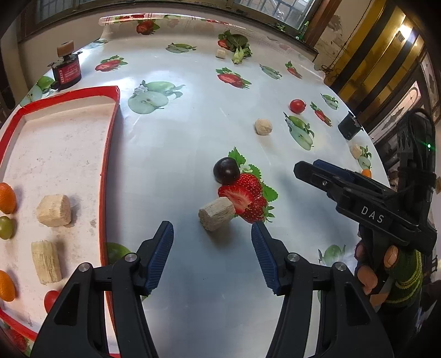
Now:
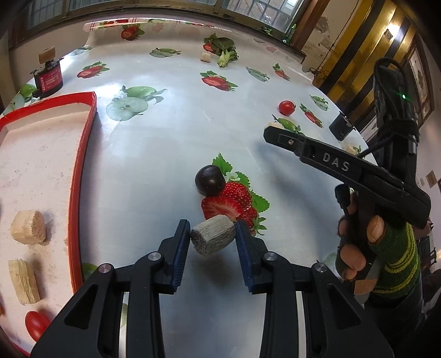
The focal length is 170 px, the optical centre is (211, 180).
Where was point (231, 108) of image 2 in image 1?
[245, 105]
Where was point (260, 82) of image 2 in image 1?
[273, 80]
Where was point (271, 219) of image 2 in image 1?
[279, 208]
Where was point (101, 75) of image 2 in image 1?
[119, 69]
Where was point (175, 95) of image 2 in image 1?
[193, 91]
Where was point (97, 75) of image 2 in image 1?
[116, 69]
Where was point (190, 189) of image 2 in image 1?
[209, 177]
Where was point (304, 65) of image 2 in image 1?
[316, 62]
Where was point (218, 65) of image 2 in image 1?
[233, 62]
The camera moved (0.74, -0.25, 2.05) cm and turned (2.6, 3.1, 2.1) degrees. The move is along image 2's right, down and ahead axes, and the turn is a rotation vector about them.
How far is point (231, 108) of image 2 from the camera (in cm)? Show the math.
Same point in image 1: (245, 105)
Lens distortion: too large to triangulate
Depth by eye ≈ 25.5 cm
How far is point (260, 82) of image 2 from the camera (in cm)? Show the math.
Same point in image 1: (273, 80)
Lens distortion: too large to triangulate
Depth by eye ≈ 37.3 cm
